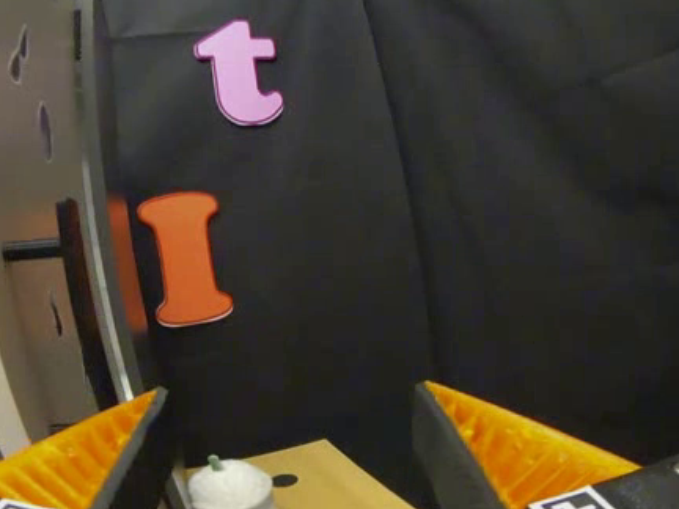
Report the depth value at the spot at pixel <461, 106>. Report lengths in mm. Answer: 1137
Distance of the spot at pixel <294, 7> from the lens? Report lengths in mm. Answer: 1204
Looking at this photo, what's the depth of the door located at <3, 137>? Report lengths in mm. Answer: 196
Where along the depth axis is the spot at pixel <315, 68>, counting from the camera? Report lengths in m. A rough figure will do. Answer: 1.22
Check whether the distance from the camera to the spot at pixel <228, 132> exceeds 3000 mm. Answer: No
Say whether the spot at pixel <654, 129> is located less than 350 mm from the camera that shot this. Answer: No
